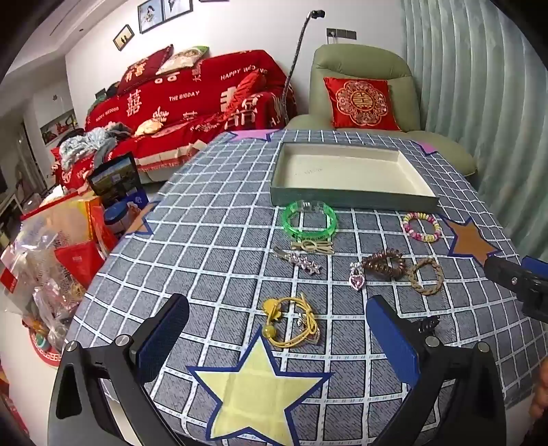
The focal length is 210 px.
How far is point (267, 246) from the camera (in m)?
0.276
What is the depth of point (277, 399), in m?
0.144
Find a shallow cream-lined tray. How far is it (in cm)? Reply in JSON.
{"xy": [335, 175], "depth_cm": 39.2}
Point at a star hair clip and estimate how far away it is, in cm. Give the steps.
Position in the image: (307, 265)
Edge pixels: (273, 247), (320, 272)
Apparent size = √((320 − 273)² + (272 − 247)²) = 53 px
Physical size ≈ 6.7 cm
Depth = focal length × physical size / apparent size = 210 × 6.7 / 53 = 26.5 cm
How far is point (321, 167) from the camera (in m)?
0.422
